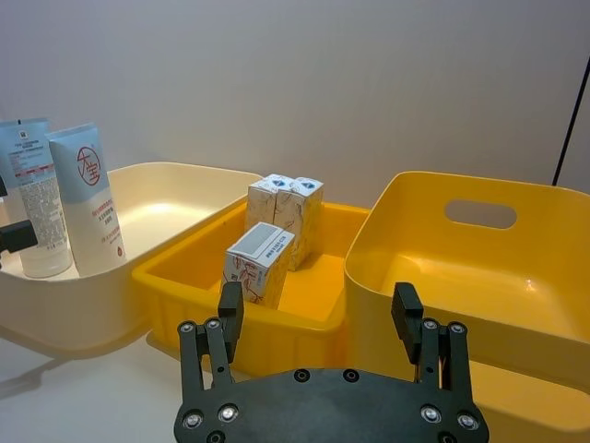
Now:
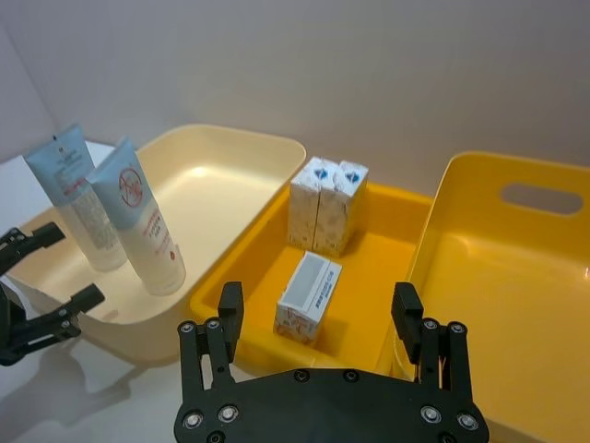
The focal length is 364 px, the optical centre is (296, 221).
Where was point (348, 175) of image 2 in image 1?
[304, 184]
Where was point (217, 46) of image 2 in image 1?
[190, 87]
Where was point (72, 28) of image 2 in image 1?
[57, 73]
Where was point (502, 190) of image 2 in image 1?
[445, 210]
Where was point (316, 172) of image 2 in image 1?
[274, 181]
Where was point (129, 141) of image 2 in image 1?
[95, 128]
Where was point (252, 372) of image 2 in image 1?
hidden
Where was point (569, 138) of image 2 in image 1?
[495, 162]
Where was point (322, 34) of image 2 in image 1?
[284, 76]
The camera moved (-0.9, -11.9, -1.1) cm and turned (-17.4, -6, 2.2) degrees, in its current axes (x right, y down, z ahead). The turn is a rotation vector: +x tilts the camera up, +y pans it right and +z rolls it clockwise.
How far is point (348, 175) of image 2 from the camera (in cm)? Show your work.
Match in image 1: (304, 184)
Lens distortion: small
Corrected for the turn = (304, 184) rotated by (17.4, 6, -2.2) degrees = (341, 63)
Disparity in y = 63 - 175 = -112 px
Pixels from centre = 63 - 221 = -158 px
Depth = (focal length × move down - pixels from centre × move ahead) / disparity = (364 × (-11.9) - (-158) × (-1.1)) / (-112) = (-4331.6 - 173.8) / (-112) = -4505.4 / (-112) = 40.2 cm
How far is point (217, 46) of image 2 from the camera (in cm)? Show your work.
Match in image 1: (190, 87)
Lens distortion: small
Corrected for the turn = (190, 87) rotated by (17.4, 6, -2.2) degrees = (207, -48)
Disparity in y = -48 - 46 = -94 px
Pixels from centre = -48 - 221 = -269 px
Depth = (focal length × move down - pixels from centre × move ahead) / disparity = (364 × (-11.9) - (-269) × (-1.1)) / (-94) = (-4331.6 - 295.9) / (-94) = -4627.5 / (-94) = 49.2 cm
